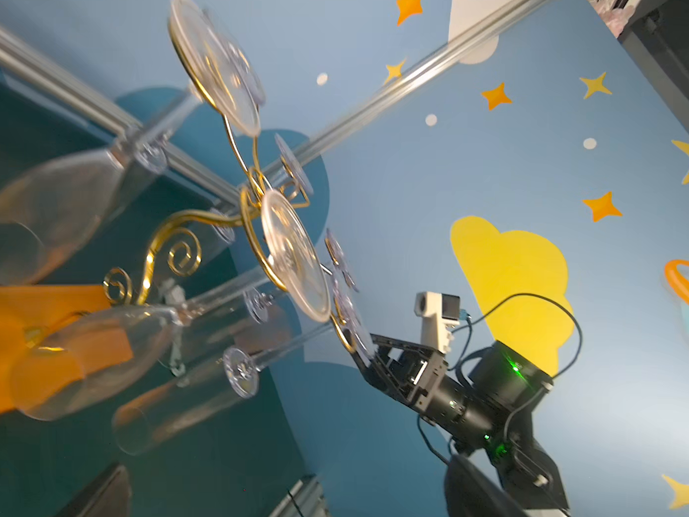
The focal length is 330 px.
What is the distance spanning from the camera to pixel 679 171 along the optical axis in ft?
2.46

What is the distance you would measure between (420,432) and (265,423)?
0.35 m

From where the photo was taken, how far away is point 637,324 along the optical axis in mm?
724

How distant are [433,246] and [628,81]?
453mm

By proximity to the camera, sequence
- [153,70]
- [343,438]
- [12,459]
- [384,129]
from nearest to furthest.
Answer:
[12,459] → [153,70] → [343,438] → [384,129]

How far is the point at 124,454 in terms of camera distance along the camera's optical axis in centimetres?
35.8

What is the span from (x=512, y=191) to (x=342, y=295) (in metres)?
0.66

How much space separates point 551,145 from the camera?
80.0 centimetres

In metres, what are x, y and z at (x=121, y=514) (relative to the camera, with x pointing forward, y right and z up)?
(0.072, -0.056, -0.061)

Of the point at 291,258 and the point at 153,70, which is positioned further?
the point at 153,70

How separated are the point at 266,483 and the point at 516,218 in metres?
0.72

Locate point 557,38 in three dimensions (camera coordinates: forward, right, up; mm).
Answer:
(827, 428, 424)

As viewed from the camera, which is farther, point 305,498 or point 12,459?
point 305,498

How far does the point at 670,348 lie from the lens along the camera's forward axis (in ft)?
2.33

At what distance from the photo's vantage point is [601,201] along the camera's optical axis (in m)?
0.77

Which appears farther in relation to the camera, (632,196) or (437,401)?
(632,196)

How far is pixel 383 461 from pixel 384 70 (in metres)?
0.83

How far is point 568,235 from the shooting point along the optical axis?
77.0 centimetres

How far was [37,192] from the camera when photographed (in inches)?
7.22

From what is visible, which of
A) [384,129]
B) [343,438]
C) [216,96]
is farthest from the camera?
[384,129]

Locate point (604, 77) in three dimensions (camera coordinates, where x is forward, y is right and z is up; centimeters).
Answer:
(79.8, 49.9, 33.0)

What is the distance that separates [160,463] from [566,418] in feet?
2.46

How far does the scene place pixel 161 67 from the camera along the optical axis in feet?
1.74
